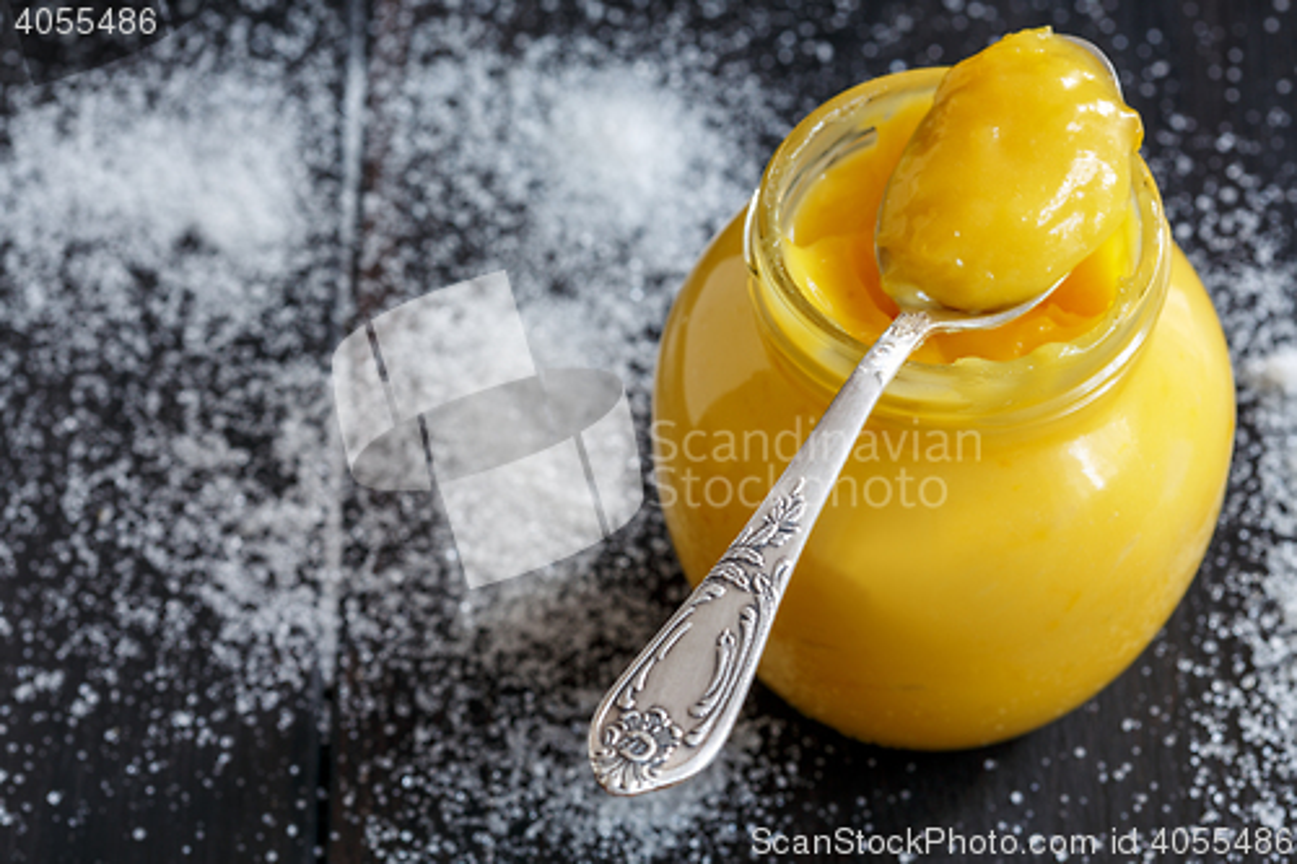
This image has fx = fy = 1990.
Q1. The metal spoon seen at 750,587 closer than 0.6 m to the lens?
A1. yes

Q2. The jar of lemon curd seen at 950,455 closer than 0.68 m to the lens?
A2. yes

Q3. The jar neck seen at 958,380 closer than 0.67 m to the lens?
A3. yes

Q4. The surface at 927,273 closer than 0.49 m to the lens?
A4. yes

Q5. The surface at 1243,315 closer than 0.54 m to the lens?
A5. yes

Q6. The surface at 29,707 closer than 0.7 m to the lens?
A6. yes

